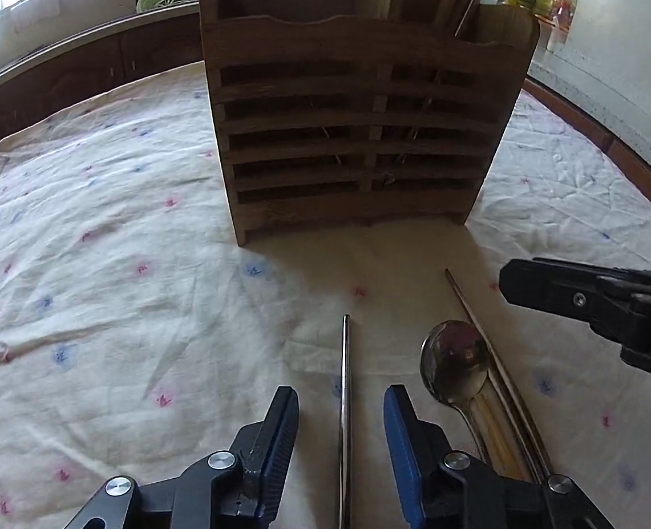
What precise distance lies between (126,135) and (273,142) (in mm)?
208

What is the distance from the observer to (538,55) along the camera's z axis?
521 millimetres

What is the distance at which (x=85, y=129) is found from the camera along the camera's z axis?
28.4 cm

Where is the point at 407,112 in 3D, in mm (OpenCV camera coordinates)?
(36, -70, 146)

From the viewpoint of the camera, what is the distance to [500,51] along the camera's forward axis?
124 mm

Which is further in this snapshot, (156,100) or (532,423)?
(156,100)

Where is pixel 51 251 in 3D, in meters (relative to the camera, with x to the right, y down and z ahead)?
(-0.174, -0.014, 0.175)

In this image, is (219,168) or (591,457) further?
(219,168)

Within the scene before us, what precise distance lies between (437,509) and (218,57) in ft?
0.50

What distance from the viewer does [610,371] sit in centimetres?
14.1

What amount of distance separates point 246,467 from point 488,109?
7.02 inches

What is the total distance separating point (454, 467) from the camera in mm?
66

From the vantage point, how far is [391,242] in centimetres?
19.0

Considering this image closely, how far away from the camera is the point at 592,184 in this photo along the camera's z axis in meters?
0.27

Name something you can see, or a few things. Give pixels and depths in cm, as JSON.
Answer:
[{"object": "single metal chopstick", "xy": [344, 388], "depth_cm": 13.3}, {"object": "spoon", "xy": [454, 364], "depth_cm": 12.7}, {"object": "wooden slatted utensil holder", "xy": [354, 120], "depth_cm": 14.5}]

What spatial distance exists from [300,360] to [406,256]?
8.1 centimetres

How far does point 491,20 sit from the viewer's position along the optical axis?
136mm

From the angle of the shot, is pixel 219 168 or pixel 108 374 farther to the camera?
pixel 219 168
